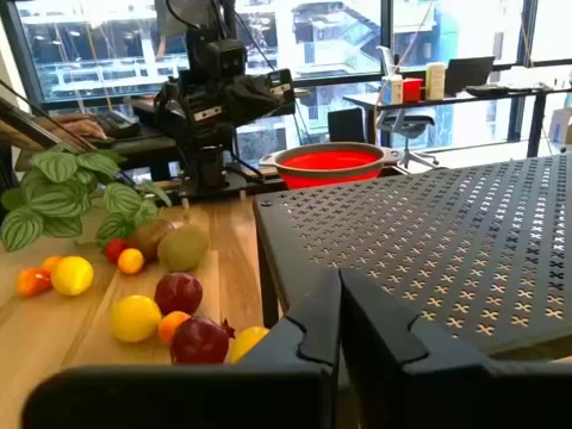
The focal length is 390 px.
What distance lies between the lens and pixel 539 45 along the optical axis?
387.2 cm

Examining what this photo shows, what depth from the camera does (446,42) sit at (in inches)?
142.81

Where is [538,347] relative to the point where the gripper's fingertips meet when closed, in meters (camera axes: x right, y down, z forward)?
(0.082, 0.033, 0.036)

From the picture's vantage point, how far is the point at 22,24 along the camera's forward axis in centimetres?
325.8

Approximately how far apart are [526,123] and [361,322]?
451.0 cm

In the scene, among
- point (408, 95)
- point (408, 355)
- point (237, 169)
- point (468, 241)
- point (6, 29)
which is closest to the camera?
point (408, 355)

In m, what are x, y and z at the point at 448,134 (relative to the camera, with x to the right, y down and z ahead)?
(1.628, -0.804, 3.771)

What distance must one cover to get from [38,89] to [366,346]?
4.121 meters

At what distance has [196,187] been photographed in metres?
0.797

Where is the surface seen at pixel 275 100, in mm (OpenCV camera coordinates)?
(-14, -166, 567)

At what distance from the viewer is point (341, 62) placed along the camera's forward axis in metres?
3.548

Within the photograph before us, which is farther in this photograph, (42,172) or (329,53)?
(329,53)

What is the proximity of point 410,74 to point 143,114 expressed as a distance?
2.249m

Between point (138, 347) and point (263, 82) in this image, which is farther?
point (263, 82)

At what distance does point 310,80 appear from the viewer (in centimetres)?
355.7

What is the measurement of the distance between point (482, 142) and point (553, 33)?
1.389m

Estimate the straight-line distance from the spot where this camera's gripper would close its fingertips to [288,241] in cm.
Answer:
13.6

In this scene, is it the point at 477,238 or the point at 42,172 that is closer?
the point at 477,238

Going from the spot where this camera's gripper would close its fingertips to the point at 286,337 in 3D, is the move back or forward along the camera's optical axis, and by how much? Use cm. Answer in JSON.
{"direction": "back", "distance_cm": 4.3}

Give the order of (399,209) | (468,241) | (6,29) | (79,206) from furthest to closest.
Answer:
(6,29) > (79,206) > (399,209) > (468,241)

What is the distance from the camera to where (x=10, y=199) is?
586 mm

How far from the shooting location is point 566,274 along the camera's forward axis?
183mm

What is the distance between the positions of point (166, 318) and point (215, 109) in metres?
0.356

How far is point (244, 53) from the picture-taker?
589mm

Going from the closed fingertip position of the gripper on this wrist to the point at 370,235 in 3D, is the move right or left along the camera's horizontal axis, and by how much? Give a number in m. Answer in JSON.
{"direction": "right", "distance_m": 0.036}

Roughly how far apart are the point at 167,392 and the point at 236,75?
1.991 ft

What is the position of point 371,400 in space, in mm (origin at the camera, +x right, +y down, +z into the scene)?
(16, 36, 73)
